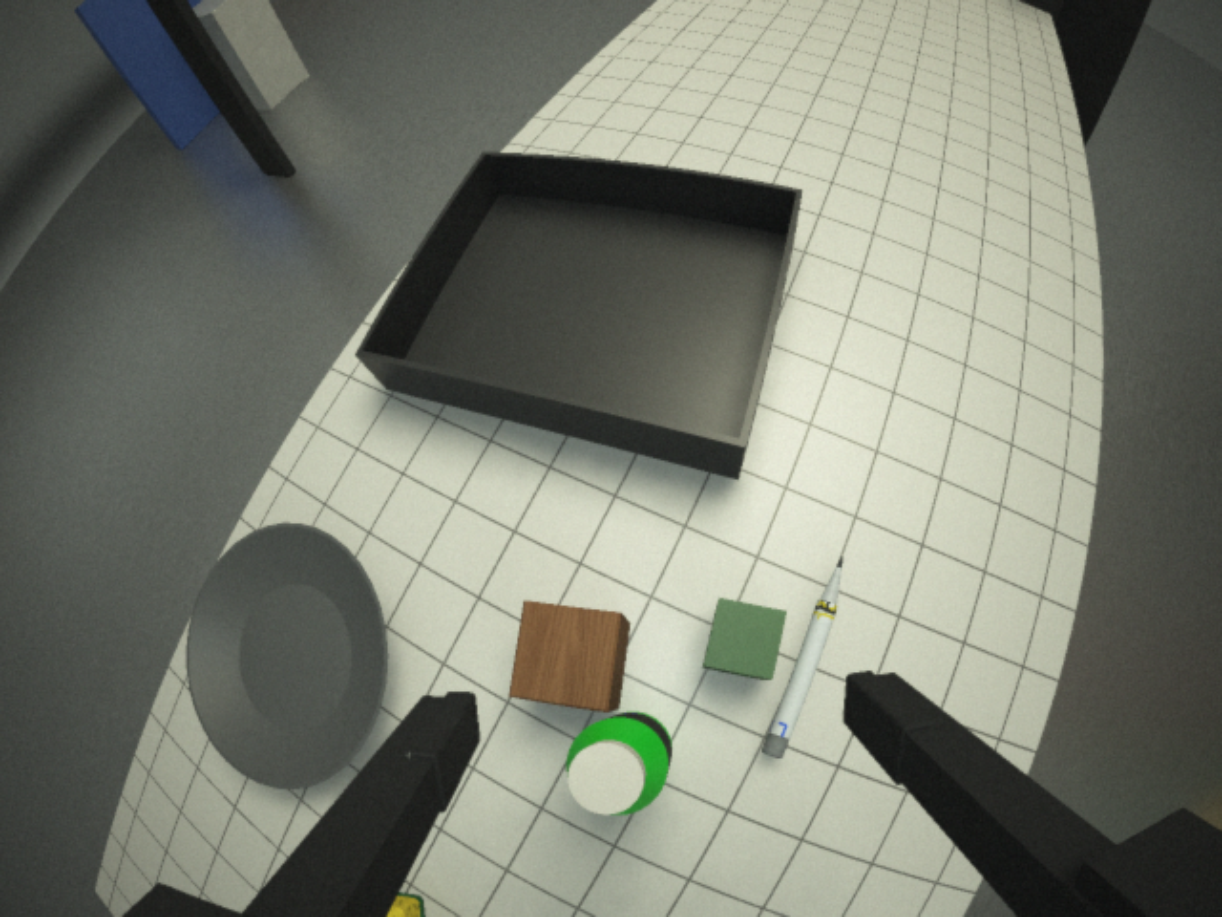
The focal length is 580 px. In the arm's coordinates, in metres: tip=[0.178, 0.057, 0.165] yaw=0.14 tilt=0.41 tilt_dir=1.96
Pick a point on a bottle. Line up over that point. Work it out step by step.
Bottle: at (617, 765)
Spot straight below the gripper: (678, 699)
Gap right in the picture ≈ -0.023 m
Gap up in the picture ≈ -0.024 m
Picture right, in the arm's axes = (cos(yaw), sin(yaw)) = (cos(0.14), sin(0.14)) = (0.990, 0.140)
Picture up, in the arm's axes = (-sin(yaw), cos(yaw)) = (-0.140, 0.990)
Move = gap right × picture right + gap up × picture up = -0.023 × (0.990, 0.140) + (-0.024) × (-0.140, 0.990) = (-0.019, -0.027) m
Goal = tip + move = (0.178, 0.057) + (-0.019, -0.027) = (0.159, 0.030) m
Distance to move = √((-0.019)² + (-0.027)²) = 0.033 m
Already lined up (within 0.02 m)? 0.033 ≥ 0.02, so no
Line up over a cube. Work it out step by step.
Cube: at (569, 656)
Spot straight below the gripper: (678, 699)
Gap right in the picture ≈ -0.054 m
Gap up in the picture ≈ 0.025 m
Picture right, in the arm's axes = (cos(yaw), sin(yaw)) = (cos(0.14), sin(0.14)) = (0.990, 0.140)
Picture up, in the arm's axes = (-sin(yaw), cos(yaw)) = (-0.140, 0.990)
Move = gap right × picture right + gap up × picture up = -0.054 × (0.990, 0.140) + 0.025 × (-0.140, 0.990) = (-0.057, 0.017) m
Goal = tip + move = (0.178, 0.057) + (-0.057, 0.017) = (0.121, 0.074) m
Distance to move = √((-0.057)² + 0.017²) = 0.059 m
Already lined up (within 0.02 m)? 0.059 ≥ 0.02, so no
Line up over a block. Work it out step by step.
Block: at (745, 639)
Spot straight below the gripper: (678, 699)
Gap right in the picture ≈ 0.038 m
Gap up in the picture ≈ 0.030 m
Picture right, in the arm's axes = (cos(yaw), sin(yaw)) = (cos(0.14), sin(0.14)) = (0.990, 0.140)
Picture up, in the arm's axes = (-sin(yaw), cos(yaw)) = (-0.140, 0.990)
Move = gap right × picture right + gap up × picture up = 0.038 × (0.990, 0.140) + 0.030 × (-0.140, 0.990) = (0.033, 0.035) m
Goal = tip + move = (0.178, 0.057) + (0.033, 0.035) = (0.211, 0.092) m
Distance to move = √(0.033² + 0.035²) = 0.048 m
Already lined up (within 0.02 m)? 0.048 ≥ 0.02, so no
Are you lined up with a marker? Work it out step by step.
Marker: at (804, 667)
Spot straight below the gripper: (678, 699)
Gap right in the picture ≈ 0.072 m
Gap up in the picture ≈ 0.012 m
Picture right, in the arm's axes = (cos(yaw), sin(yaw)) = (cos(0.14), sin(0.14)) = (0.990, 0.140)
Picture up, in the arm's axes = (-sin(yaw), cos(yaw)) = (-0.140, 0.990)
Move = gap right × picture right + gap up × picture up = 0.072 × (0.990, 0.140) + 0.012 × (-0.140, 0.990) = (0.070, 0.022) m
Goal = tip + move = (0.178, 0.057) + (0.070, 0.022) = (0.248, 0.079) m
Distance to move = √(0.070² + 0.022²) = 0.073 m
Lined up (within 0.02 m)? 0.073 ≥ 0.02, so no
